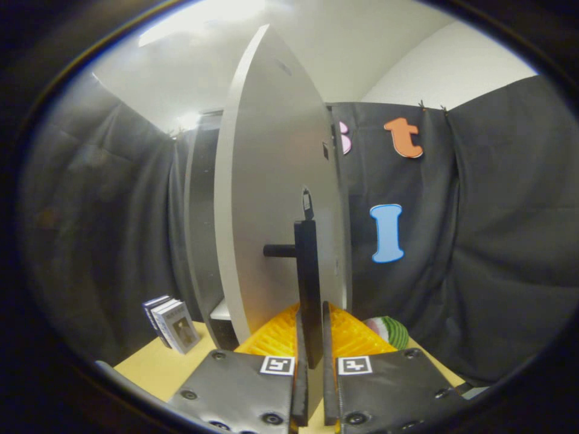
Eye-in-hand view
Prompt: Please tell me the depth of the cabinet @ (x=201, y=229) as seen from the camera. Answer in centimeters.
Response: 47.8

Prompt: Depth estimate for the yellow ribbed tray @ (x=272, y=340), please. Answer in centimeters.
Response: 9.2

Prompt: How much distance separates the camera from pixel (x=472, y=239), in centimeters?
Response: 64.8

